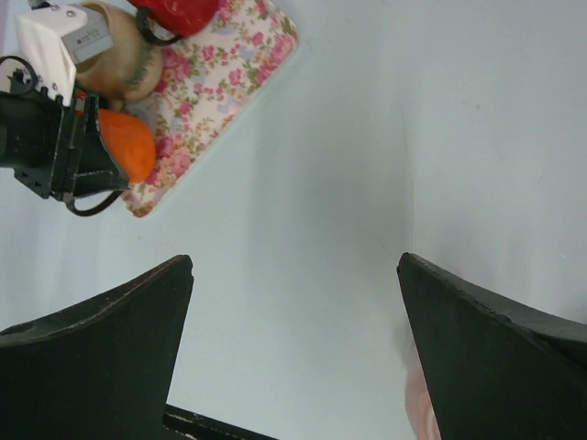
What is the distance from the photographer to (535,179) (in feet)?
0.985

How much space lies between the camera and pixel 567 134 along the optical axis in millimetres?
293

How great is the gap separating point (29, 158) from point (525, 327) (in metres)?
0.349

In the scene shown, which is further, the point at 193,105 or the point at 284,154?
the point at 193,105

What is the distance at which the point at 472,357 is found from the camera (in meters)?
0.088

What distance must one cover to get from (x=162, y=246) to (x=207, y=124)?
15.9cm

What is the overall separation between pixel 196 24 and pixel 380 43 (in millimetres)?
220

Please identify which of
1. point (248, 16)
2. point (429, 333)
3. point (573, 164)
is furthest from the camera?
point (248, 16)

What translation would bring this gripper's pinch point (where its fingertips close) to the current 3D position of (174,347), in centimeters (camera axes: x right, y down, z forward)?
(-4.3, 2.8, -2.2)

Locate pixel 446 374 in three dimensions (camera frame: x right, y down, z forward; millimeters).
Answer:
(43, 45, 104)

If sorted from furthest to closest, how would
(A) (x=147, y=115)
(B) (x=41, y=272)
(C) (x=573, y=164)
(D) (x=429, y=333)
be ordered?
1. (B) (x=41, y=272)
2. (A) (x=147, y=115)
3. (C) (x=573, y=164)
4. (D) (x=429, y=333)

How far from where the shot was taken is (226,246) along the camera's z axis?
1.345 feet

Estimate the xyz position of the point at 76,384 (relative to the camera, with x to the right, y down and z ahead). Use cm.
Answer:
(-4.5, 3.3, 7.2)

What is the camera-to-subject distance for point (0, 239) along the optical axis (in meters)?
0.566

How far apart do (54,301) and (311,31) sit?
50.2cm

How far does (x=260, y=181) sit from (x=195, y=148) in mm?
97

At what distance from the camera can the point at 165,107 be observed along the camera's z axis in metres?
0.451

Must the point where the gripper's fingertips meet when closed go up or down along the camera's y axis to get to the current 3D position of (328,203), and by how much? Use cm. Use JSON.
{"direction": "up", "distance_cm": 3.6}

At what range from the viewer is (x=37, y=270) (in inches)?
20.87

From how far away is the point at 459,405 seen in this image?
0.315ft

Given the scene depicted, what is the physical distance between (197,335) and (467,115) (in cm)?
36.6

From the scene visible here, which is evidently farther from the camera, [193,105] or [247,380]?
[193,105]

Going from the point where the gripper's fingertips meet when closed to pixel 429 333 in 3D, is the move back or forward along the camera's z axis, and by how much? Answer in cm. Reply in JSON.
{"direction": "back", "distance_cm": 3.3}

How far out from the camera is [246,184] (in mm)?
405

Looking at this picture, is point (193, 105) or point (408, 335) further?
point (193, 105)

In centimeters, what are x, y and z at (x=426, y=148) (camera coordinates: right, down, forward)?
(12.1, -7.0, 33.5)

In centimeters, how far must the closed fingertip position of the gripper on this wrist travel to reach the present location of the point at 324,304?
22.5
